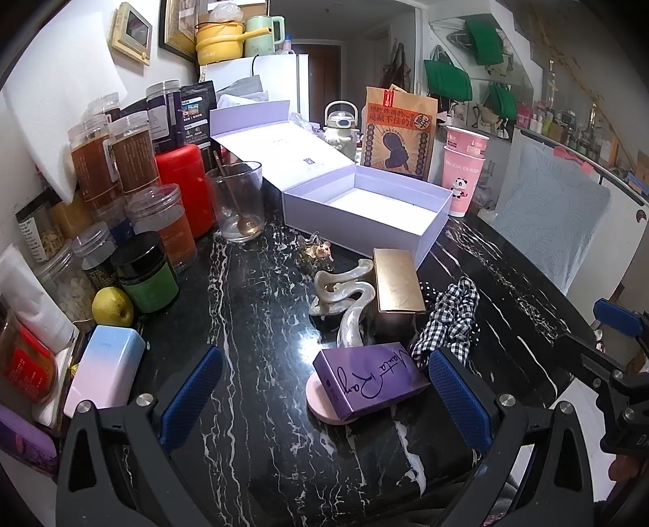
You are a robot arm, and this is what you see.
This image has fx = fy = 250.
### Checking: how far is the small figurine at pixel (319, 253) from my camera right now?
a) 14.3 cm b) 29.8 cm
b)

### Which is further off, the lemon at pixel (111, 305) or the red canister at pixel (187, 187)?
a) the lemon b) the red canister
b)

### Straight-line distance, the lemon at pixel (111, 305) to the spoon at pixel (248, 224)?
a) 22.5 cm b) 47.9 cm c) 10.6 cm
a)

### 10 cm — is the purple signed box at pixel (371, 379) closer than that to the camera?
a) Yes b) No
b)

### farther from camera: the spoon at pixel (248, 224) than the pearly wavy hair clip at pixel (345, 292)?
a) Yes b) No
a)

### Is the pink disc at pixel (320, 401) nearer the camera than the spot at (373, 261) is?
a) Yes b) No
a)

